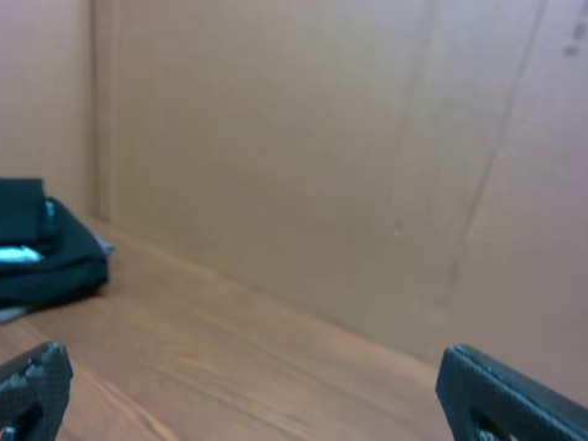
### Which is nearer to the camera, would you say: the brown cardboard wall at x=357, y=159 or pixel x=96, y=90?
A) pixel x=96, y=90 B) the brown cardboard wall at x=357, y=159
B

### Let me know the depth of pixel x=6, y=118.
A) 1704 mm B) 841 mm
B

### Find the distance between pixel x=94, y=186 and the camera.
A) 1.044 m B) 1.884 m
A

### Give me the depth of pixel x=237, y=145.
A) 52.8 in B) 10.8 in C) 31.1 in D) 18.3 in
C

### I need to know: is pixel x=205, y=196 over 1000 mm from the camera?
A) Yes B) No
B

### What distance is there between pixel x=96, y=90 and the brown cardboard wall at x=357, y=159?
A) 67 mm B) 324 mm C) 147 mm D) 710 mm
D

